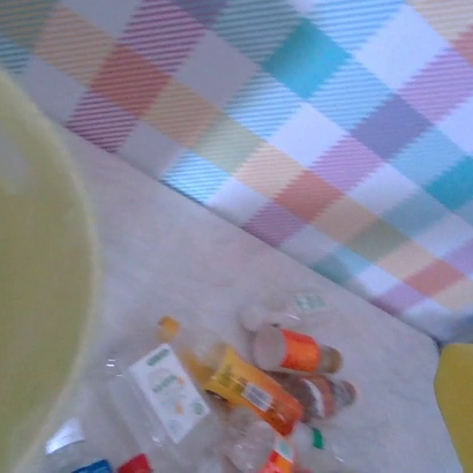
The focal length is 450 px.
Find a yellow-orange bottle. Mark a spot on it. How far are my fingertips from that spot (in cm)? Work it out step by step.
Where the fingertips would meet: pixel (208, 369), depth ≈ 9.3 cm
Yellow-orange bottle: pixel (215, 363), depth ≈ 52.7 cm
Ahead = object depth − fingertip depth = 52.7 − 9.3 = 43.4 cm
Right of the fingertips ≈ 1.2 cm
Down from the fingertips ≈ 15.8 cm
Distance = √(ahead² + right² + down²) = √(43.4² + 1.2² + 15.8²) = 46.2 cm
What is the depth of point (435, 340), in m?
1.017
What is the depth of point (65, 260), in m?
0.212
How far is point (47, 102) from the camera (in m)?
0.672
